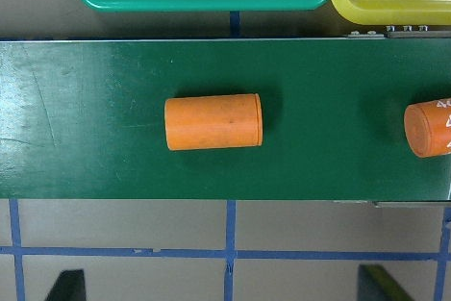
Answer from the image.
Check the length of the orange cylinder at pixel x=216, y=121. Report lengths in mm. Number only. 81
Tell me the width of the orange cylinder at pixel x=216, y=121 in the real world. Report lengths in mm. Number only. 45
